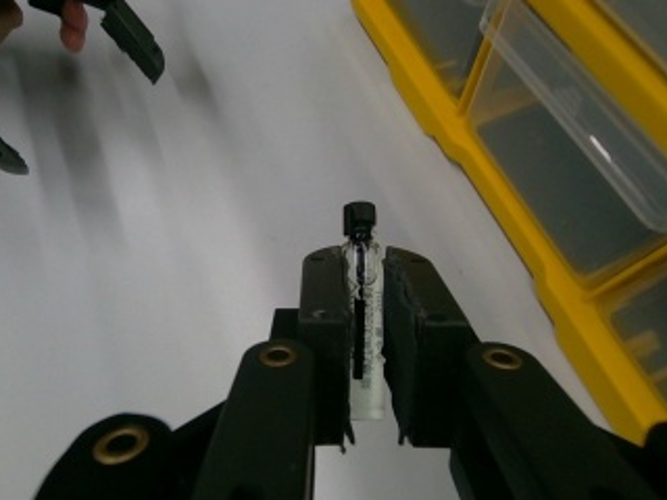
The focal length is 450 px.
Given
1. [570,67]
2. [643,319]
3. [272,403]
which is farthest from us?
[643,319]

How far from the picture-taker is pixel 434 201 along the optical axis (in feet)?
0.886

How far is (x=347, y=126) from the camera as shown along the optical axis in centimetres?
29.1

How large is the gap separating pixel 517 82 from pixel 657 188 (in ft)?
0.267

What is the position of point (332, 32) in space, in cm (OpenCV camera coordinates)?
(-0.1, -15.7, 32.6)

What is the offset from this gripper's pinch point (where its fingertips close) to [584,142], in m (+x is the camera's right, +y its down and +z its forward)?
(0.092, -0.048, 0.065)

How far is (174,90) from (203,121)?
35mm

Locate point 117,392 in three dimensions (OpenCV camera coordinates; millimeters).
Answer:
(-107, 71, 221)

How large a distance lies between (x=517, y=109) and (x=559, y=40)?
0.043 metres

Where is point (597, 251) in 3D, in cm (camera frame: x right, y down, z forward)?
(11.8, 0.0, 20.6)

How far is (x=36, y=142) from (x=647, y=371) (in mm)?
358

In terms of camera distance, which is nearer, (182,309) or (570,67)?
(570,67)

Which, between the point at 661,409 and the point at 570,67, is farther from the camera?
the point at 661,409

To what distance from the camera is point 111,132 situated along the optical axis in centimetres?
28.6

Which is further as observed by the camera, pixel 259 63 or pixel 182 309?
pixel 259 63

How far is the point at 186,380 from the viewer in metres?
0.224

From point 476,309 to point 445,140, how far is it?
99mm

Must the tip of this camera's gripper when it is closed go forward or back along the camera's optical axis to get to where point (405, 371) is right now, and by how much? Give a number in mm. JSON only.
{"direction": "back", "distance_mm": 35}

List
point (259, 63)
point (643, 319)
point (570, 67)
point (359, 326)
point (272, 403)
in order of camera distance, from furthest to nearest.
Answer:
1. point (259, 63)
2. point (643, 319)
3. point (570, 67)
4. point (359, 326)
5. point (272, 403)

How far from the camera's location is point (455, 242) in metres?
0.259

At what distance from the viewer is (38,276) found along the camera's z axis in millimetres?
245

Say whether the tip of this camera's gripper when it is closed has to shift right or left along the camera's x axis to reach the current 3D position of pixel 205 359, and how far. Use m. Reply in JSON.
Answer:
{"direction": "left", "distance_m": 0.070}

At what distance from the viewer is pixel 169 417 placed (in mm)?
216

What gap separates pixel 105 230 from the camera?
10.14 inches

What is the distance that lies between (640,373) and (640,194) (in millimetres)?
91

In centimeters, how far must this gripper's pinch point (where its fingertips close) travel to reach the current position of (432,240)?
15.6

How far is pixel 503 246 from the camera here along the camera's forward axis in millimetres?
259
